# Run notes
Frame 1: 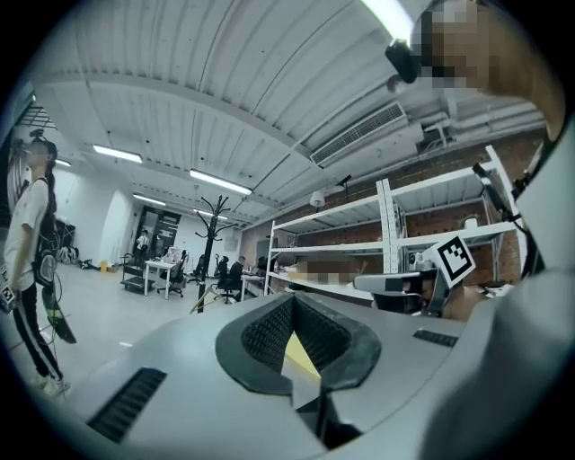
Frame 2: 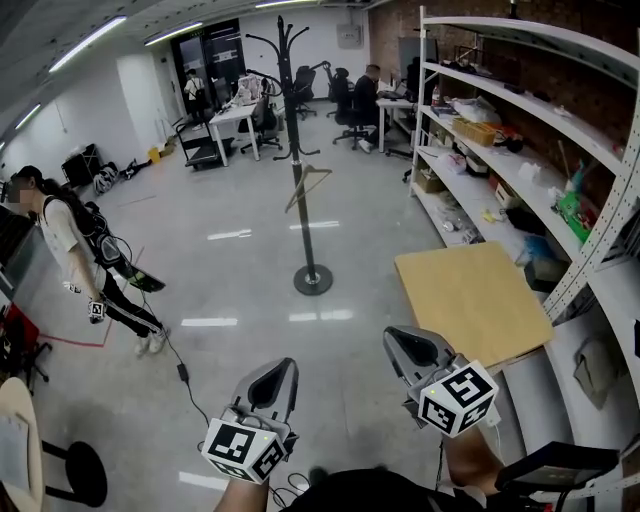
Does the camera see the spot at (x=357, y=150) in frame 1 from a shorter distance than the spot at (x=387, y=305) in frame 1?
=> no
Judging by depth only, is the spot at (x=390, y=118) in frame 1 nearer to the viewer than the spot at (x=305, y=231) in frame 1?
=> yes
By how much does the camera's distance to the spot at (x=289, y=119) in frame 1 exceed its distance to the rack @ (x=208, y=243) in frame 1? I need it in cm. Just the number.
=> 43
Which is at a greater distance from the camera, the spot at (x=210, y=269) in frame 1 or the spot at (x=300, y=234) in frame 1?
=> spot at (x=210, y=269) in frame 1
